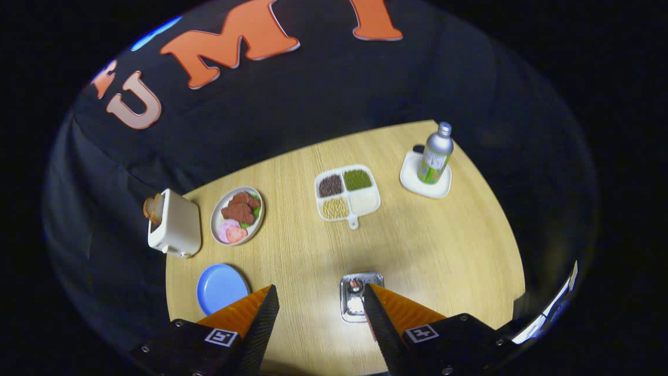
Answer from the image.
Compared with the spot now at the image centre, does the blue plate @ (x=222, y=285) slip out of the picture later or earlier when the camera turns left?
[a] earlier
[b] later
[b]

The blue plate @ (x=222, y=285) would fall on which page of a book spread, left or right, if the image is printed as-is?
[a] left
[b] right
[a]

